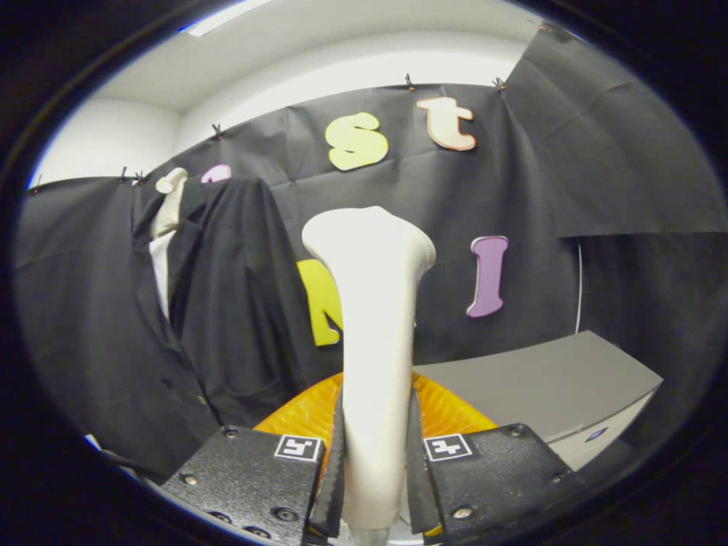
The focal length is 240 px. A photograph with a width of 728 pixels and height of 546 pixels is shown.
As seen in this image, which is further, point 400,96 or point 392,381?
point 400,96

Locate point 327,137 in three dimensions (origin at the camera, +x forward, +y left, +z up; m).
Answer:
(0.700, 0.130, 0.525)

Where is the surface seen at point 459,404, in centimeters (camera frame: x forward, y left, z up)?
(9.1, -4.3, -7.0)

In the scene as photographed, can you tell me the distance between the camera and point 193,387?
0.996ft

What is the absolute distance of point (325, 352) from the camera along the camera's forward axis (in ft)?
2.540

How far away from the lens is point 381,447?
3.23 inches

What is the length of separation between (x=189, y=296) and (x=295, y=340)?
19.3 centimetres

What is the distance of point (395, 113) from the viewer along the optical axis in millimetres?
653

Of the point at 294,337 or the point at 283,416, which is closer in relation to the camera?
the point at 283,416

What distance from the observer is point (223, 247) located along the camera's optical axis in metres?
0.317

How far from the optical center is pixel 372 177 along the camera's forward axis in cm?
69.6

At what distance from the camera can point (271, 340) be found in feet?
1.018

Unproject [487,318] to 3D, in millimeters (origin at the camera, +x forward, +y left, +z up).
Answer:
(701, -396, -169)

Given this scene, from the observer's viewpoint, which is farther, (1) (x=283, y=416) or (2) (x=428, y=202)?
(2) (x=428, y=202)

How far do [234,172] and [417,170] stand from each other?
0.676 m

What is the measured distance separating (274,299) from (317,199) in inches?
19.83

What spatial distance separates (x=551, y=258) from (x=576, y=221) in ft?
0.584

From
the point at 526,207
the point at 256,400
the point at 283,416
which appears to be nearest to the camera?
the point at 283,416

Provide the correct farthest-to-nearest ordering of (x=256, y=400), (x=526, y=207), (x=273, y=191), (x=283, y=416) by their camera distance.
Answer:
(x=273, y=191) → (x=526, y=207) → (x=256, y=400) → (x=283, y=416)

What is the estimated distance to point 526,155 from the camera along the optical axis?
57.1 cm

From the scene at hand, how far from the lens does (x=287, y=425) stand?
7.8cm

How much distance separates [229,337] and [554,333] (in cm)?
94.4

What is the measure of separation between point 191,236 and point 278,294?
18.6 cm
